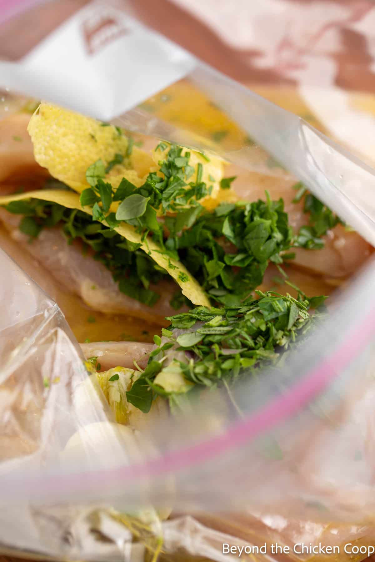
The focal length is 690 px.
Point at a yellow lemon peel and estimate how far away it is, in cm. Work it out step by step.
Location: (82, 147)
Edges: (27, 127), (148, 172)
Span in the image = sqrt((148 - 27)**2 + (172 - 127)**2) = 129 px
True span ~ 4.6 cm
Depth = focal length * true span / span in the image = 690 * 4.6 / 129 = 24.6 cm
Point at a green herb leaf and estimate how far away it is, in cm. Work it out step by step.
Location: (140, 396)
Edges: (137, 380), (144, 413)
Span in the image = sqrt((144 - 137)**2 + (413 - 380)**2) = 34 px
True span ~ 1.0 cm
Depth = focal length * true span / span in the image = 690 * 1.0 / 34 = 20.3 cm
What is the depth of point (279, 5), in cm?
36.3
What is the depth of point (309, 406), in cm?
17.4
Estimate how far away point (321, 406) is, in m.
0.176
